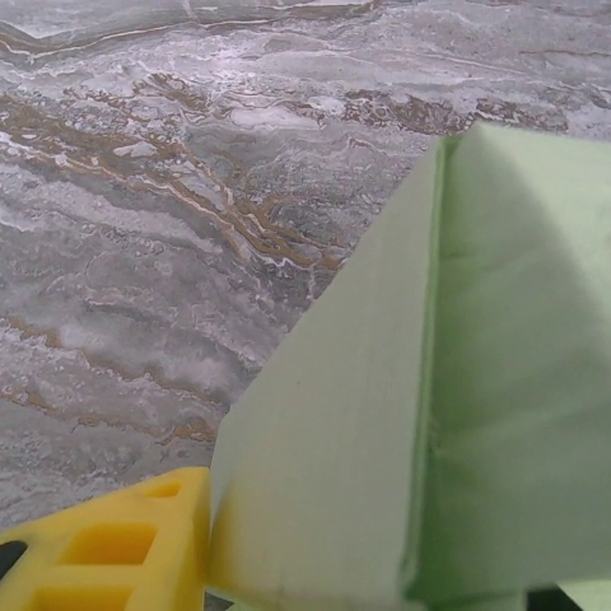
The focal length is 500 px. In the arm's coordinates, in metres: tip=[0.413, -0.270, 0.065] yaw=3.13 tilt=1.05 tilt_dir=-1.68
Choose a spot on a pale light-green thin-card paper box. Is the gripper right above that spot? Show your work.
Pale light-green thin-card paper box: at (432, 448)
Going straight down, the gripper lands at: (221, 536)
Gap right in the image ≈ 0.009 m
Gap up in the image ≈ -0.009 m (as if seen from straight overhead; perspective puts the point's pixel above the landing spot)
Image right, in the arm's axes = (cos(yaw), sin(yaw)) = (cos(3.13), sin(3.13)) = (-1.000, 0.012)
Image up, in the arm's axes = (-sin(yaw), cos(yaw)) = (-0.012, -1.000)
Move = gap right × image right + gap up × image up = 0.009 × (-1.000, 0.012) + (-0.009) × (-0.012, -1.000) = (-0.009, 0.009) m
New position = tip + move = (0.413, -0.270) + (-0.009, 0.009) = (0.404, -0.261) m
Distance to move = √((-0.009)² + 0.009²) = 0.013 m
Lined up (within 0.02 m)? 0.013 < 0.02, so yes
